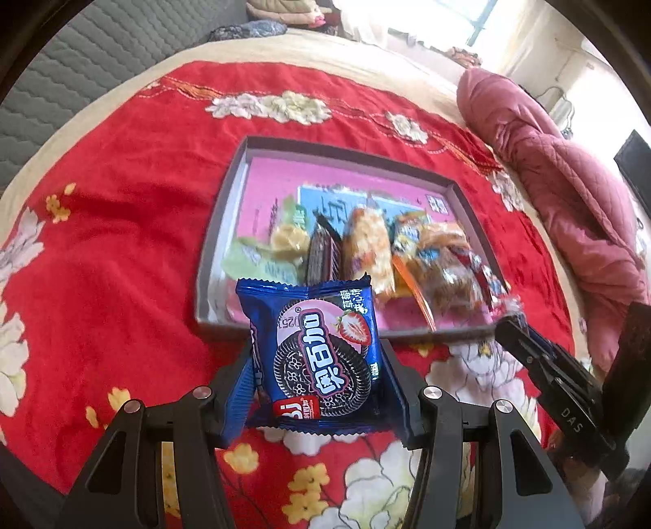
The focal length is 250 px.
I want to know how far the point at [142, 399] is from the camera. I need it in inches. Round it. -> 5
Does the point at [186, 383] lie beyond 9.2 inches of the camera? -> no
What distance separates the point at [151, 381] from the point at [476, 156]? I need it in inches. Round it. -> 25
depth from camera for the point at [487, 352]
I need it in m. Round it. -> 0.22
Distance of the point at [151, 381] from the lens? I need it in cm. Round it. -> 13
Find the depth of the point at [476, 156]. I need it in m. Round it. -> 0.43
